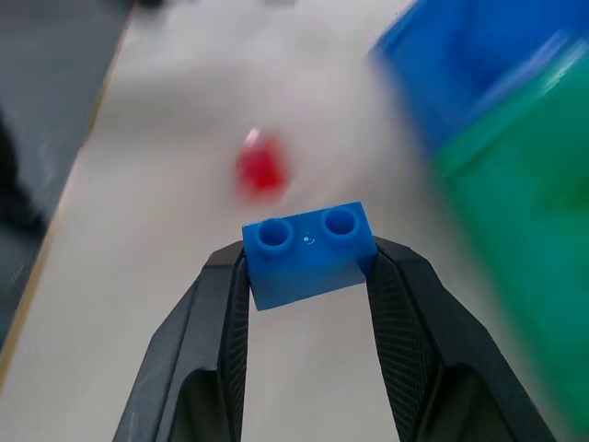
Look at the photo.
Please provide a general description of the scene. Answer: Two dark gripper fingers hold a small blue toy block with two round studs above a pale tabletop. A small red object lies out of focus on the table beyond it. Blurred blue and green objects resembling containers stand along the right side.
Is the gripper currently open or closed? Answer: Closed on a blue block.
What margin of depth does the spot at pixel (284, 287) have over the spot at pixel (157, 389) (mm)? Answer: 39 mm
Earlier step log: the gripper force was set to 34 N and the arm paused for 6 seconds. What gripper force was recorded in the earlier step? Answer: The recorded gripper force was 34 N.
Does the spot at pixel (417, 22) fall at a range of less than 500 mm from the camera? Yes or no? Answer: yes
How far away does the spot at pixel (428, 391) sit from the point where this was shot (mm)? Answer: 61 mm
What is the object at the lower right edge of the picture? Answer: It is a blurred green object that appears to be a bin or container.
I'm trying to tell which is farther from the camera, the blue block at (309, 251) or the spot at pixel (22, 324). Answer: the spot at pixel (22, 324)
